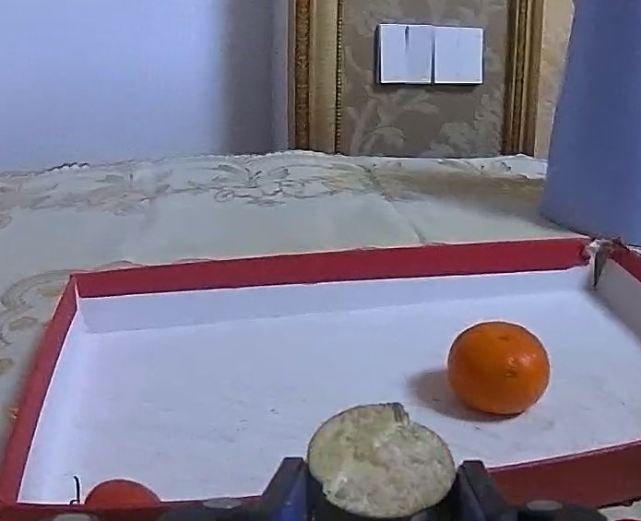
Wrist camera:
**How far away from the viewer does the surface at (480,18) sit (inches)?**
39.8 inches or so.

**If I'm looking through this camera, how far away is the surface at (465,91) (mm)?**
It's roughly 1044 millimeters from the lens.

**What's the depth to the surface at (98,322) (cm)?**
Looks like 35.9 centimeters.

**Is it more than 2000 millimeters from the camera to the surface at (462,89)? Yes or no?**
no

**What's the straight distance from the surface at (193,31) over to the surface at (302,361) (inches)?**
Roughly 30.7 inches in a straight line.

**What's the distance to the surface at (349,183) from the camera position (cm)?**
Maybe 65.0 centimeters.

